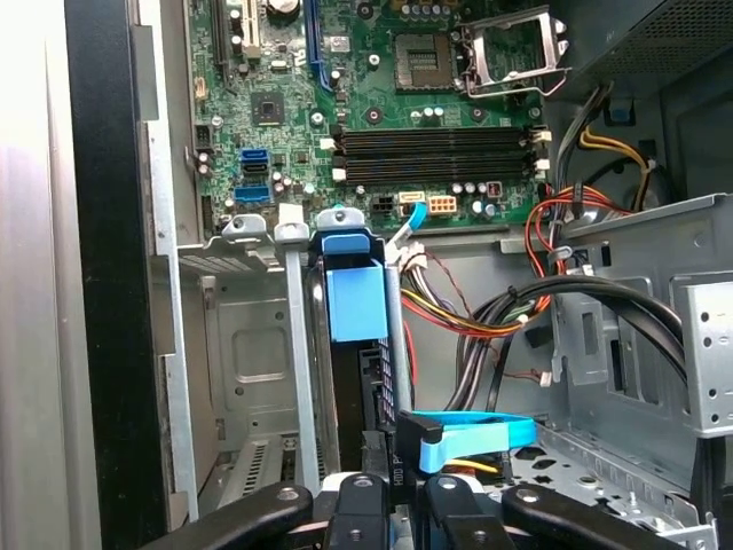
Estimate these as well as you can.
Question: Is the point at [363, 437] less than 400mm out from the lens? Reply YES or NO.
Answer: YES

Question: Is the point at [593, 270] less than 180mm out from the lens? Reply YES or NO.
Answer: NO

Question: Is the point at [316, 154] less than 100mm out from the lens? Reply YES or NO.
Answer: NO

Question: Is the point at [381, 449] less than 80mm out from the lens? Reply YES or NO.
Answer: NO

Question: Is the point at [407, 227] less than 100mm out from the lens? Reply YES or NO.
Answer: NO

Question: Is the point at [566, 295] less than 100mm out from the lens? Reply YES or NO.
Answer: NO

